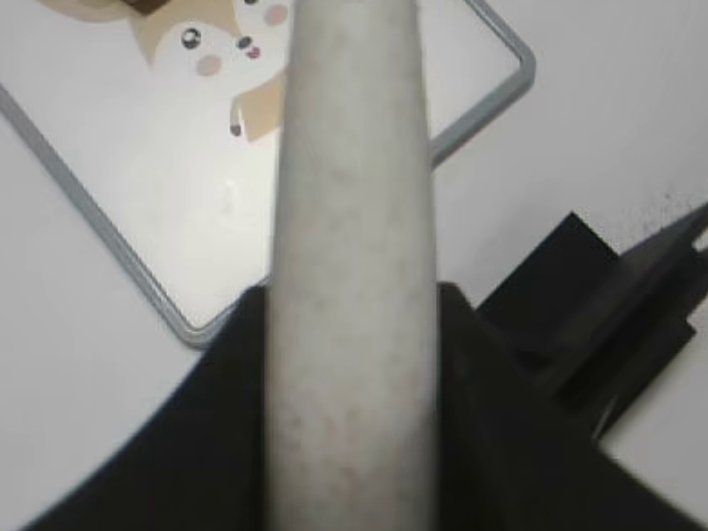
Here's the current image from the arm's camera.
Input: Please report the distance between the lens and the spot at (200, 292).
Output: 425 millimeters
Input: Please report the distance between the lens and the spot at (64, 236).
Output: 433 millimeters
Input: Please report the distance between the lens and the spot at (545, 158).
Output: 441 millimeters
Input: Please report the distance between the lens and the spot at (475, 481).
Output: 79 millimeters
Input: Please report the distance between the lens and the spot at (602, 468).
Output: 79 millimeters
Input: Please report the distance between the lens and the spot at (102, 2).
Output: 447 millimeters
